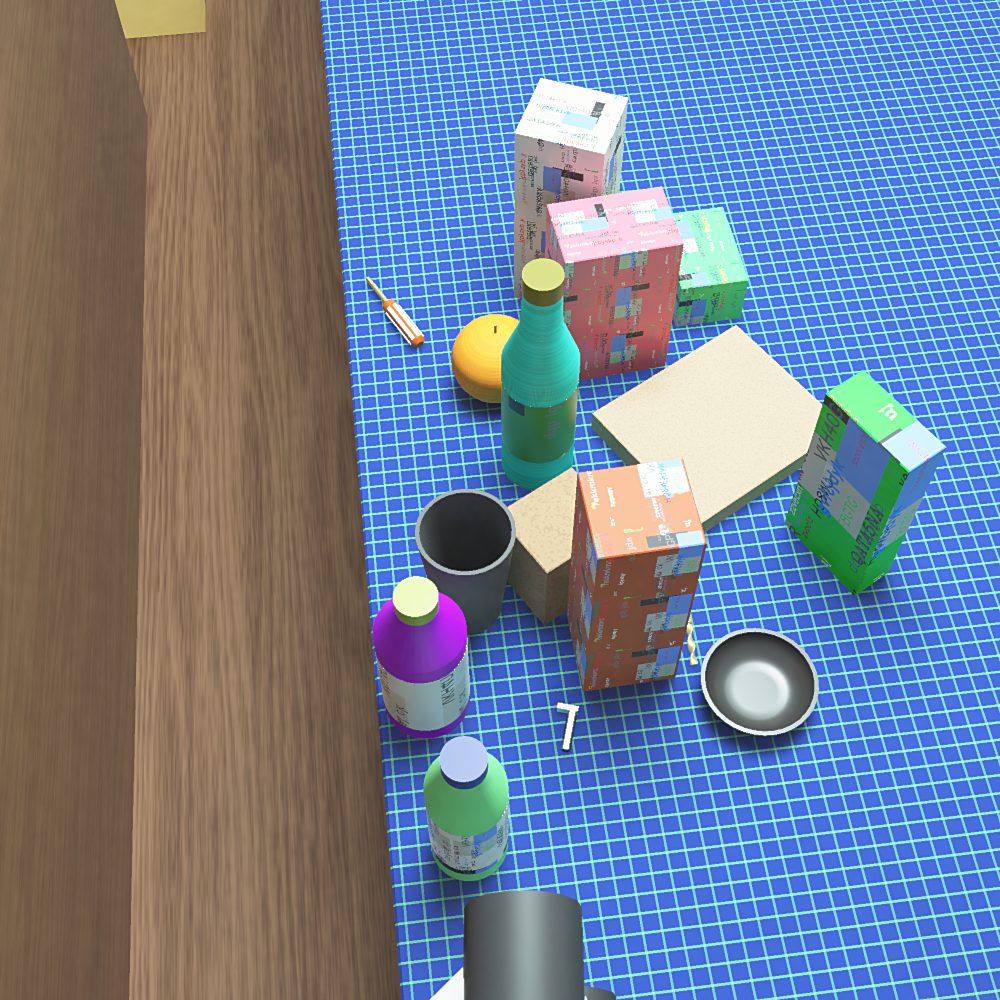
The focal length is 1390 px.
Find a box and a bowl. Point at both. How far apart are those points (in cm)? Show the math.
Box: at (617, 277), depth ≈ 110.4 cm
Bowl: at (759, 682), depth ≈ 104.9 cm
Gap in the image plane ≈ 33.2 cm
Depth gap = 110.4 − 104.9 = 5.5 cm
Distance = √(gap in the image plane² + depth gap²) = √(33.2² + 5.5²) = 33.7 cm
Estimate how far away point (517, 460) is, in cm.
112.0
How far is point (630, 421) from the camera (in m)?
1.158
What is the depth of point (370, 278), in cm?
126.4
